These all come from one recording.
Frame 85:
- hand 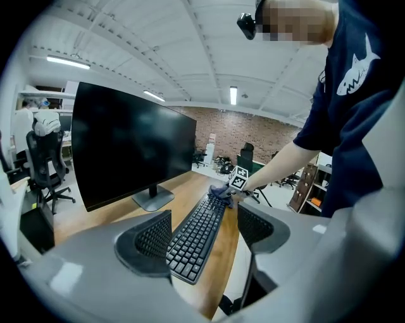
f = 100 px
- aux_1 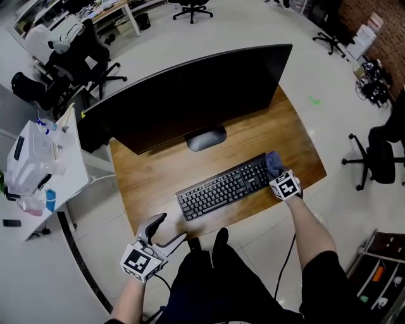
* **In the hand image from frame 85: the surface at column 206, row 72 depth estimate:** 2.16 metres
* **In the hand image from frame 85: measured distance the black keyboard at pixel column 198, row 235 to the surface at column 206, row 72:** 3.31 metres
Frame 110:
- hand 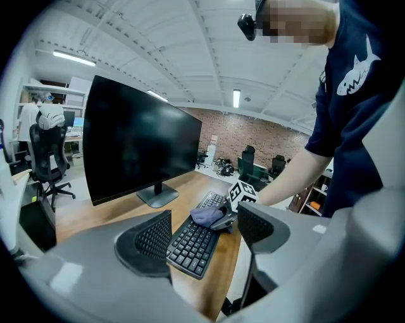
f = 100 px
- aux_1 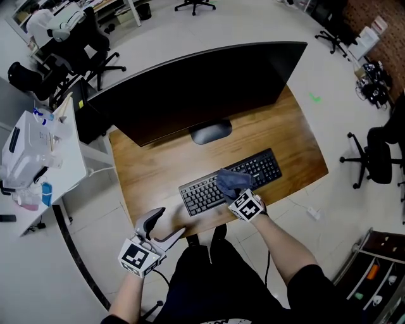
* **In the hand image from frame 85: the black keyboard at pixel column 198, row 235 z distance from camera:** 0.28 metres
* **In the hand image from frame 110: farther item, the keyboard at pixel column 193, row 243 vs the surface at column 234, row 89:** the surface at column 234, row 89
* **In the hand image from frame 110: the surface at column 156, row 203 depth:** 0.40 metres
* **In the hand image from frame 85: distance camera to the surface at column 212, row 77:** 2.13 metres
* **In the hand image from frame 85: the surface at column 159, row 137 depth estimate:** 0.38 metres
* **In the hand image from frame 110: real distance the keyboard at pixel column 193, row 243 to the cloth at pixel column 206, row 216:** 0.11 metres
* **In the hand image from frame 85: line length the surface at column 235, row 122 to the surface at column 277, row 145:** 2.08 metres
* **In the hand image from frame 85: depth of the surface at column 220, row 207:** 0.45 metres
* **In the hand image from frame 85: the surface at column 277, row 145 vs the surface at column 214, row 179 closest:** the surface at column 214, row 179
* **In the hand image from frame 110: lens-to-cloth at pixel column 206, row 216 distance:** 0.33 metres
